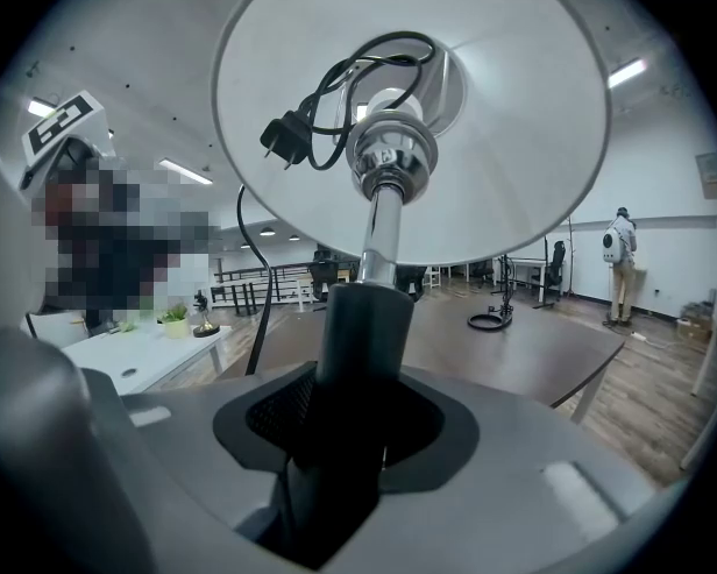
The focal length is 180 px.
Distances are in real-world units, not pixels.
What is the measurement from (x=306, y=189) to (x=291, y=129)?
50mm

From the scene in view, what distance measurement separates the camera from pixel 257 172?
0.112 meters

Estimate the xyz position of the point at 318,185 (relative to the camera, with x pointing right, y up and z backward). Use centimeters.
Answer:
(-3.4, 8.7, -13.5)

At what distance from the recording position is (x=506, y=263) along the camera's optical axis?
0.553 m

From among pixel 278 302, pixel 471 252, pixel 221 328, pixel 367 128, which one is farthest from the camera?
pixel 278 302

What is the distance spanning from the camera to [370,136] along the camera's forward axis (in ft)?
0.301

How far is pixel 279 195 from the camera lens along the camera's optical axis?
13.1cm

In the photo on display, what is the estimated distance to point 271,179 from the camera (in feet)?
0.398

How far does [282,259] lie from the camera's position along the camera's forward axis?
168.00 inches

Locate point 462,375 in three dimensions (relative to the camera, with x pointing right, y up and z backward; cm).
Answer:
(23.4, -20.0, -34.4)

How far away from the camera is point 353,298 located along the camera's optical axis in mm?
75

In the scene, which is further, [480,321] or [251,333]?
[251,333]

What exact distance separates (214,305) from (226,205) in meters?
2.627

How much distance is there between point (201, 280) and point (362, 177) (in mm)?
793

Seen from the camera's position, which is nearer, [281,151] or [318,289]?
[281,151]

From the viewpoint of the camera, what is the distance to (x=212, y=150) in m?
2.254

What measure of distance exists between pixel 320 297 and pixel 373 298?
2.808m

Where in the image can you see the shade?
[505, 137]
